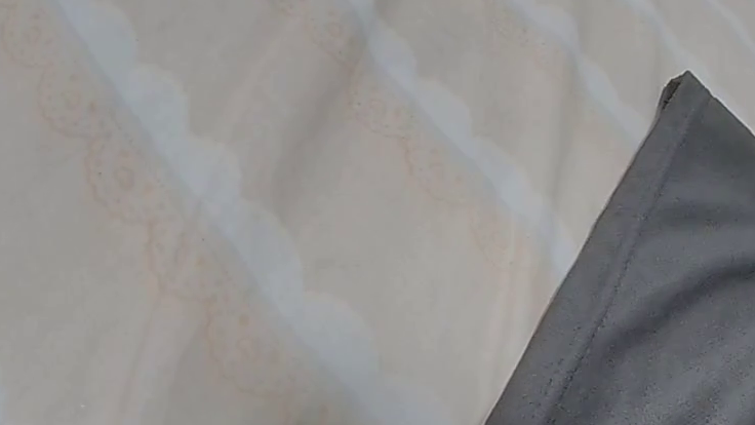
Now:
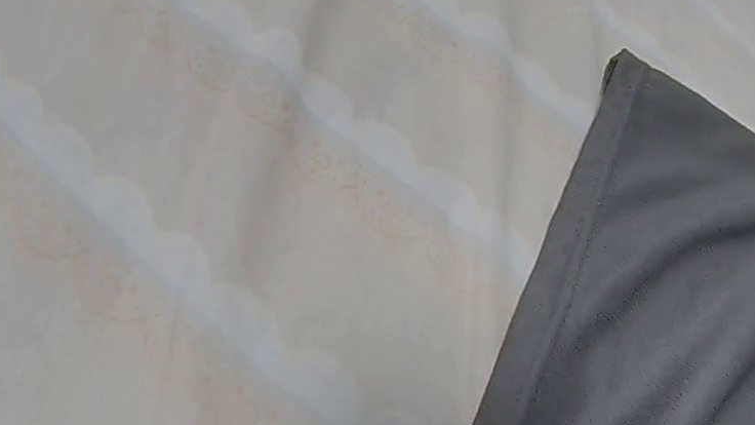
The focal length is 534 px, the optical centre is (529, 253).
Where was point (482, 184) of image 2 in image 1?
[535, 168]
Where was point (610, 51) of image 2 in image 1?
[671, 73]
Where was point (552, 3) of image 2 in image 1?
[621, 17]
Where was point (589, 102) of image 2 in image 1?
[645, 116]
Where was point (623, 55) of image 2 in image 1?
[685, 78]
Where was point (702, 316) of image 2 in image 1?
[731, 346]
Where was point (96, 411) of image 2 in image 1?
[76, 308]
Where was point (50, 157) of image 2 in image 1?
[92, 34]
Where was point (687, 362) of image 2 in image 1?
[714, 390]
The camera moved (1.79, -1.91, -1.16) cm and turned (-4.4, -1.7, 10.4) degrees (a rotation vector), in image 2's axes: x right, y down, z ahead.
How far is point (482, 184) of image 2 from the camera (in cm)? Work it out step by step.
Same point in image 1: (535, 168)
Lens distortion: small
With the camera's turn undone = (535, 168) rotated by (4.4, 1.7, -10.4) degrees = (532, 124)
Parallax in y = 124 - 184 = -60 px
Pixels from centre = 124 - 253 = -129 px
Depth = (focal length × move down - pixels from centre × move ahead) / parallax = (534 × (-1.91) - (-129) × (-1.16)) / (-60) = (-1019.94 - 149.64) / (-60) = -1169.58 / (-60) = 19.5 cm
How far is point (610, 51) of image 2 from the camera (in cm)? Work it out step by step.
Same point in image 1: (671, 73)
Lens distortion: too large to triangulate
Estimated depth ≈ 25.9 cm
